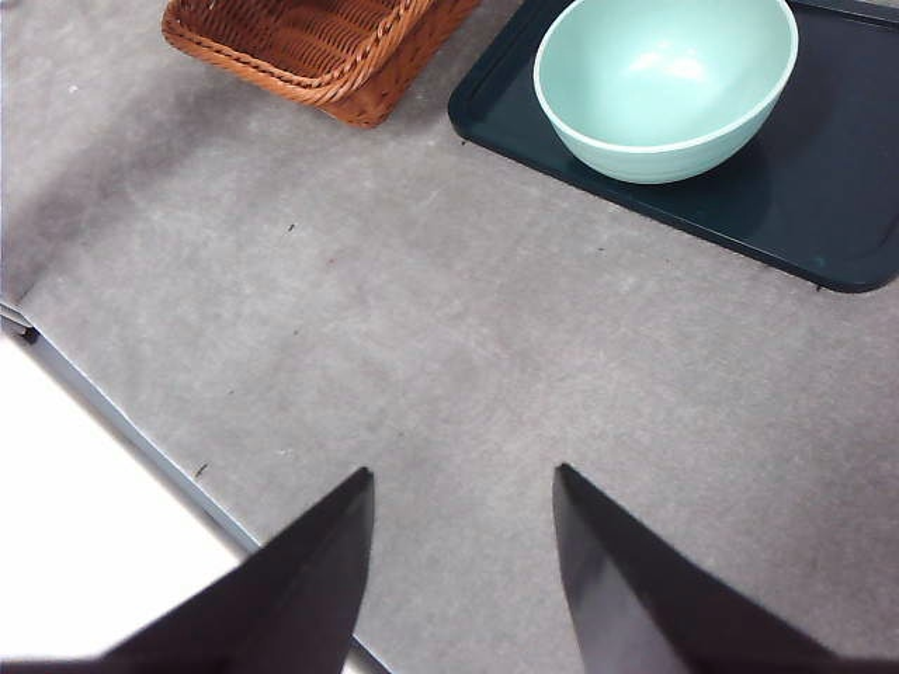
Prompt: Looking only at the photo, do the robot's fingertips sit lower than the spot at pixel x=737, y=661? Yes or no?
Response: No.

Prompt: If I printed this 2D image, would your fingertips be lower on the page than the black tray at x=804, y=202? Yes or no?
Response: Yes.

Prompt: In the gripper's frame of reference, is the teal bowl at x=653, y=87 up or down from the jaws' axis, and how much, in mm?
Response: The up/down offset of the teal bowl at x=653, y=87 from the tool axis, in the end effector's frame, is 73 millimetres up.

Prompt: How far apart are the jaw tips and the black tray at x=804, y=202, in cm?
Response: The separation between the fingertips and the black tray at x=804, y=202 measures 27.0 centimetres.

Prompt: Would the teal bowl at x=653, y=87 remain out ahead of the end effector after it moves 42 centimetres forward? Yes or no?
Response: no

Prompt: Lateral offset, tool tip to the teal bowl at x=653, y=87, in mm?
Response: The left-right offset of the teal bowl at x=653, y=87 with respect to the end effector is 110 millimetres right.

